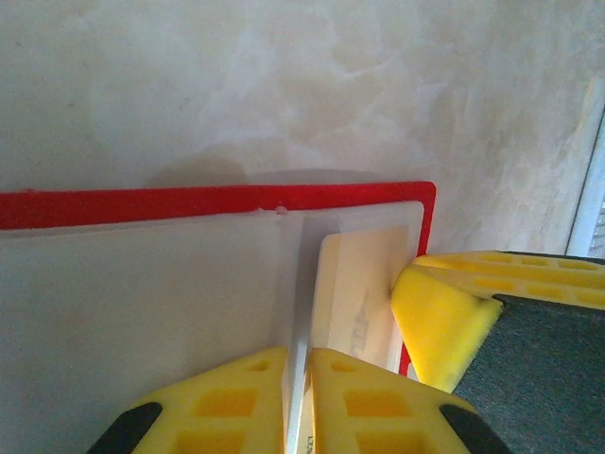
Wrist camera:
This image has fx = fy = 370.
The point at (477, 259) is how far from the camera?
about 12.8 cm

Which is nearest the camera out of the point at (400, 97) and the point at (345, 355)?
the point at (345, 355)

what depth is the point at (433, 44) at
about 12.4 cm

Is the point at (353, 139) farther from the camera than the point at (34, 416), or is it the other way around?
the point at (353, 139)

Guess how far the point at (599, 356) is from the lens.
about 7.8 cm

